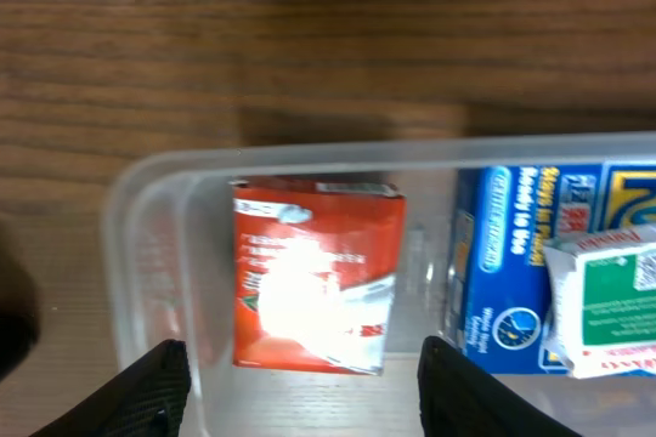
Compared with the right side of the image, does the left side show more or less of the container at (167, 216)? more
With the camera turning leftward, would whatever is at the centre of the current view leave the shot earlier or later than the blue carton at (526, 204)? later
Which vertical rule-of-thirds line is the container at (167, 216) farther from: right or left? right
